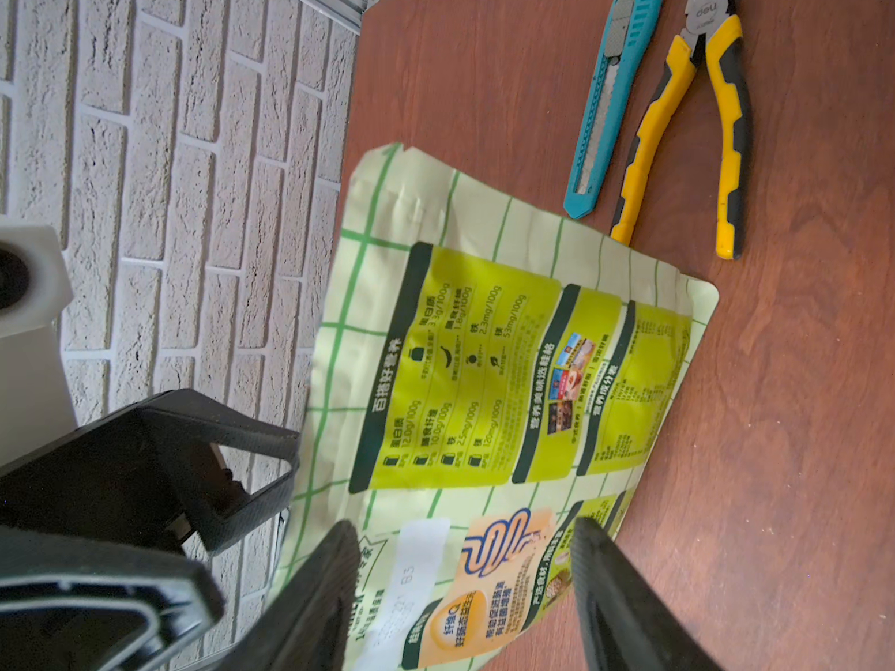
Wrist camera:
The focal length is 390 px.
Relative to the gripper, is the teal utility knife on the left?
A: No
B: Yes
=> A
how far till the fingertips are even with the teal utility knife
A: 25.7cm
B: 118.6cm
C: 55.2cm
=> A
Measure how far the teal utility knife sits above or below the gripper's centerline in the wrist view.
A: 14.7cm up
B: 14.7cm down
=> A
